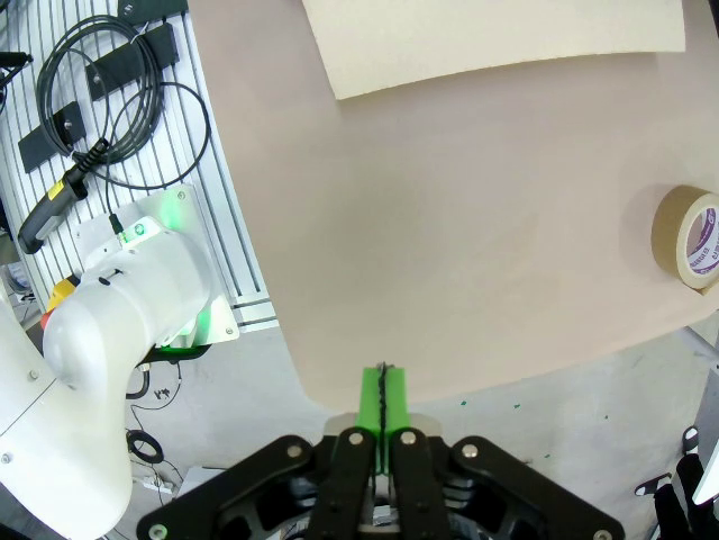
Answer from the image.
distance from camera to the surface at (175, 358) (inches): 23.3
range to the surface at (390, 228) (inches): 15.0
the surface at (663, 321) depth from viewpoint (inches): 16.2
the surface at (90, 135) depth (inches): 18.9
range to the surface at (409, 458) (inches): 4.0
closer one (the surface at (93, 486), the surface at (683, 117)): surface at (93, 486)
distance between the surface at (93, 486) and the surface at (90, 135) (inches): 19.2
